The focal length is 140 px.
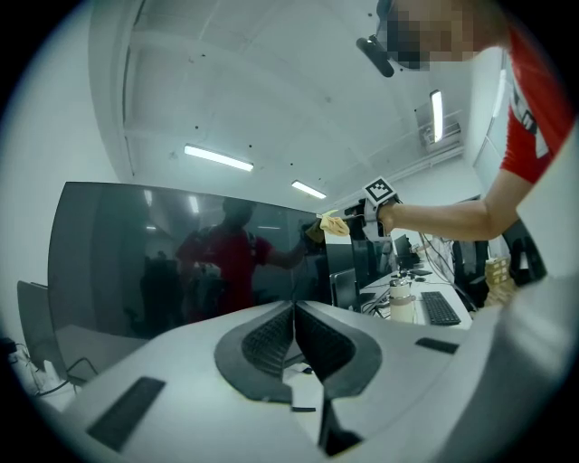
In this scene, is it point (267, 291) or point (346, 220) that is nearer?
point (267, 291)

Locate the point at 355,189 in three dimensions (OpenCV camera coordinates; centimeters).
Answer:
(204.7, -132.2, 401.2)

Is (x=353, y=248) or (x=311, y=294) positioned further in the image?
(x=353, y=248)

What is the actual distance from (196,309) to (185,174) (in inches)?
144.93

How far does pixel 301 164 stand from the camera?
3137mm

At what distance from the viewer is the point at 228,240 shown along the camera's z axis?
0.246 metres

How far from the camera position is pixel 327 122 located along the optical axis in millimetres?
2096

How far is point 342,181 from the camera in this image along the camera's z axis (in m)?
3.882

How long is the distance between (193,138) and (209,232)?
2.993 meters

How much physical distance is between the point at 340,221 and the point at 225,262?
0.985 ft

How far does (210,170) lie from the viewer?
108.32 inches

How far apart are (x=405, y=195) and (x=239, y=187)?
447.4 cm

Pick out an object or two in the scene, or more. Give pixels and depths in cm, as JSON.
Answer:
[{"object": "cloth", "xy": [334, 225], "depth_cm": 36.4}]

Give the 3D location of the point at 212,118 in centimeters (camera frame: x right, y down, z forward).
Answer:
(-133.4, -190.9, 174.2)

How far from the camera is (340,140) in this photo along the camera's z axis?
2497mm

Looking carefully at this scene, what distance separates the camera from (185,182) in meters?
2.796

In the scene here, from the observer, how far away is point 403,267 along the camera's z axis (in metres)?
1.352

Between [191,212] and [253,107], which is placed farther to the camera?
[253,107]
